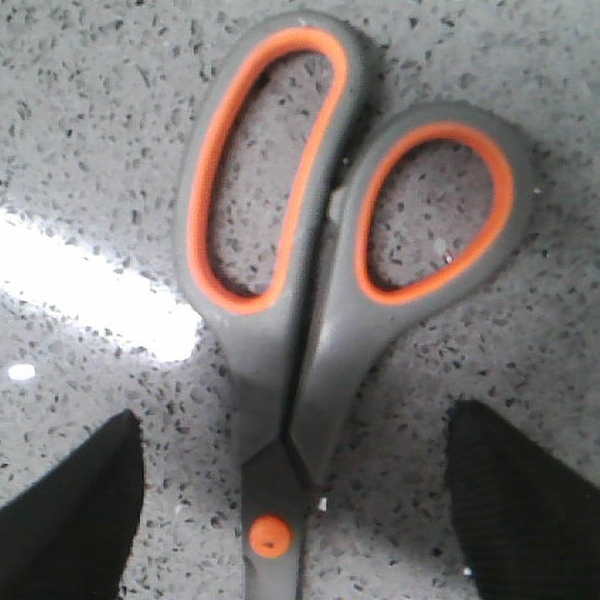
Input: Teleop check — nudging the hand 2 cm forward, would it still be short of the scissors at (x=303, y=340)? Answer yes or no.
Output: yes
